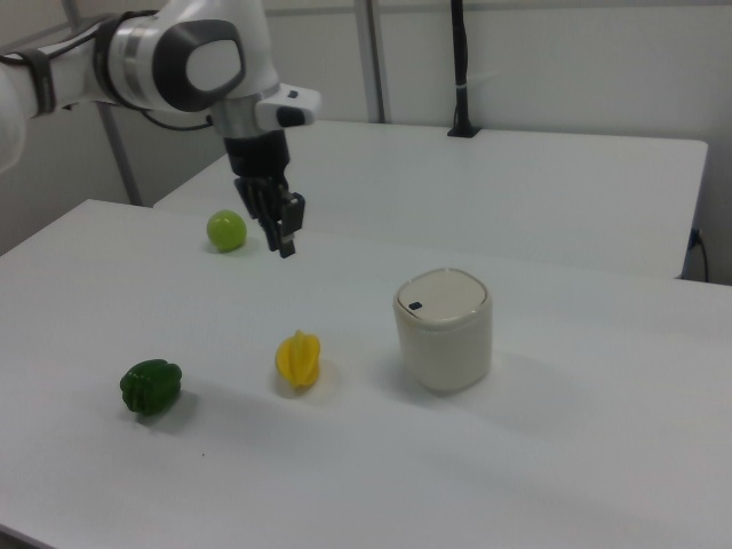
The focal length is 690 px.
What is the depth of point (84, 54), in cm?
73.4
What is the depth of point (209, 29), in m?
0.709
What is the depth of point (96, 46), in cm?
73.2
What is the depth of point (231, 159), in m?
0.845
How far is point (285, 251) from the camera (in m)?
0.920
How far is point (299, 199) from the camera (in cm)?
85.1
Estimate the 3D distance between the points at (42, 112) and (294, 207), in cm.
29.3
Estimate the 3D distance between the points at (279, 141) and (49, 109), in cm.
25.4
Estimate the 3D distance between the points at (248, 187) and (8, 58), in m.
0.309
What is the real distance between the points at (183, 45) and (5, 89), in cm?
18.5
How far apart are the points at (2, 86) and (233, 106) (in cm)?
27.3
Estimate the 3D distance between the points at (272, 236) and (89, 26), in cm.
33.5
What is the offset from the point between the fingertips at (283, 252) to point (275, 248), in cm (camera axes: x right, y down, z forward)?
-1.2, -0.5, 0.6
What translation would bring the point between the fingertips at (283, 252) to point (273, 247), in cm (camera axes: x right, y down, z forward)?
-1.3, -0.6, 0.5
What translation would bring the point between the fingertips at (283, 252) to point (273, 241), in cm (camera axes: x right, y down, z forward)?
-1.3, -1.4, 0.1
